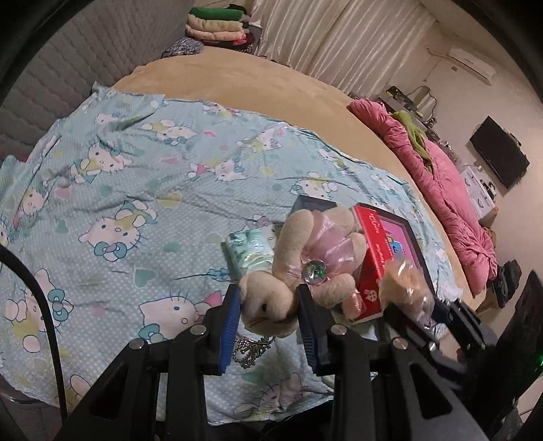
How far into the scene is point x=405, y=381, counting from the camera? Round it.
5 centimeters
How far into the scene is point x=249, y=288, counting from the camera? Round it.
12 centimeters
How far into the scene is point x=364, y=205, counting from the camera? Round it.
43 centimeters
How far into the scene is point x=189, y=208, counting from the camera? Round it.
30 centimeters
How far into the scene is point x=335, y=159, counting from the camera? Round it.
58 centimeters
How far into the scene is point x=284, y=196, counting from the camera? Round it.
41 centimeters
